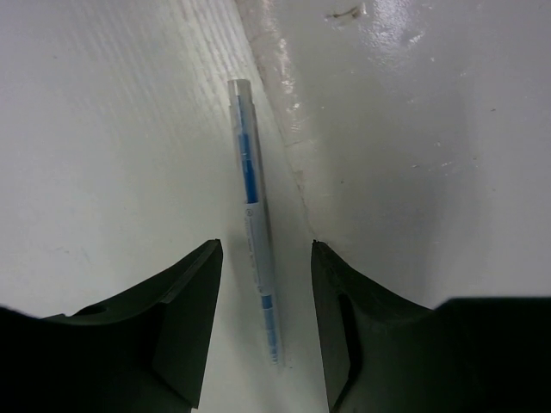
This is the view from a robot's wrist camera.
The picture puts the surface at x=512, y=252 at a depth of 15.6cm.
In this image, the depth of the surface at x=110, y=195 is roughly 16.4cm.
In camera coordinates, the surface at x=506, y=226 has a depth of 15.3cm.
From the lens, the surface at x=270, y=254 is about 16.8cm away.
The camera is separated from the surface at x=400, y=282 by 16.6cm.
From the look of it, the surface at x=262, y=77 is 14.3cm from the camera.
